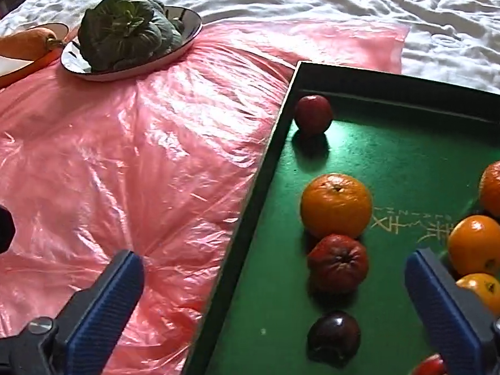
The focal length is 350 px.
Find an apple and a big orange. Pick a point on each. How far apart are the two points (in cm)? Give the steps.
Apple: pixel (314, 111), depth: about 27.8 cm
Big orange: pixel (478, 241), depth: about 17.4 cm
Gap in the image plane: about 12.2 cm
Depth gap = 27.8 - 17.4 = 10.4 cm
Total distance = sqrt(gap in the image plane^2 + depth gap^2) = sqrt(12.2^2 + 10.4^2) = 16.0 cm
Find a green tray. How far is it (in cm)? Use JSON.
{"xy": [415, 139], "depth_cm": 28.7}
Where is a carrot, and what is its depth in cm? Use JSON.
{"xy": [28, 45], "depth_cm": 39.4}
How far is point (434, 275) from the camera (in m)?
0.092
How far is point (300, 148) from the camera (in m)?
0.281
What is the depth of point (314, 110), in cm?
27.8
